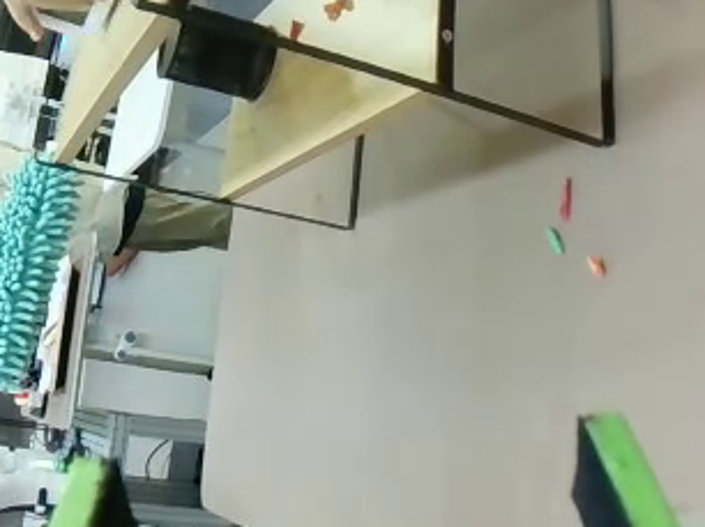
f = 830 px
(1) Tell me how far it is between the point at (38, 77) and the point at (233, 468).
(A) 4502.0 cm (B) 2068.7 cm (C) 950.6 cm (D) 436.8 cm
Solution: (D)
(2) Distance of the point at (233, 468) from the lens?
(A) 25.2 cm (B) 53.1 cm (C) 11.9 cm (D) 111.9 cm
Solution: (D)
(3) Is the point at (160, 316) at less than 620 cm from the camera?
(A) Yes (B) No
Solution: (A)
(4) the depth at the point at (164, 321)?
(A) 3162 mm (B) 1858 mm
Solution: (A)
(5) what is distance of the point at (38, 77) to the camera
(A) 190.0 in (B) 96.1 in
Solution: (A)
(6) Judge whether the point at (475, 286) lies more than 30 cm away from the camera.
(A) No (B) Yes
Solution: (B)
